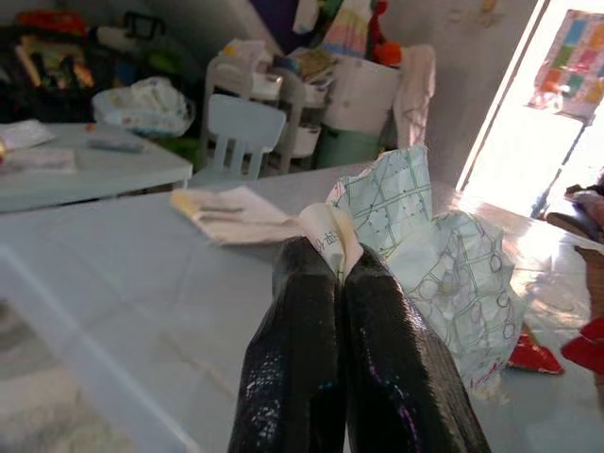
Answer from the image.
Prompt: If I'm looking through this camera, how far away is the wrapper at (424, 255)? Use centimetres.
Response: 13.2 cm

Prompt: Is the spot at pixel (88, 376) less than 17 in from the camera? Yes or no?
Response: yes

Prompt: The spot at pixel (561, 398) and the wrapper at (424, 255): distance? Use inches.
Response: 8.4 in

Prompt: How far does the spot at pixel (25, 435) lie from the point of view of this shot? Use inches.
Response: 32.7 in

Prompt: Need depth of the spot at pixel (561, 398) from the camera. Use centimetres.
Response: 25.9 cm

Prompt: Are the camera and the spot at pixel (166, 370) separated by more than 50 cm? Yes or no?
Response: no

